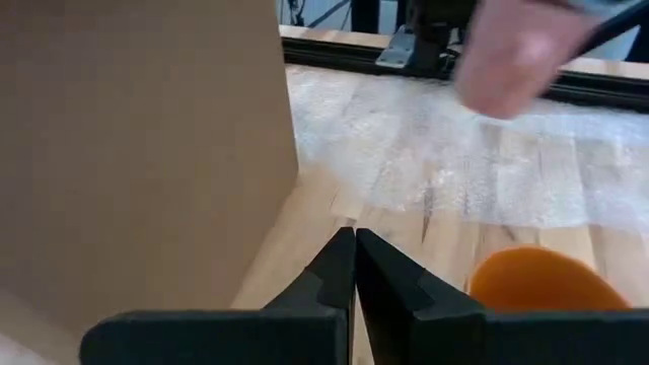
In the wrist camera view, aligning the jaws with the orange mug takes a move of 12 cm to the right and 8 cm down.
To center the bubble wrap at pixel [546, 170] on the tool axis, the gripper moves 25 cm to the right and 6 cm down.
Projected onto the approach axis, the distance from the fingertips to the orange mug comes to 9 cm.
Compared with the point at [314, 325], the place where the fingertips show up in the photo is higher.
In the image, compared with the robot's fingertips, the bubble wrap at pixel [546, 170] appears higher.
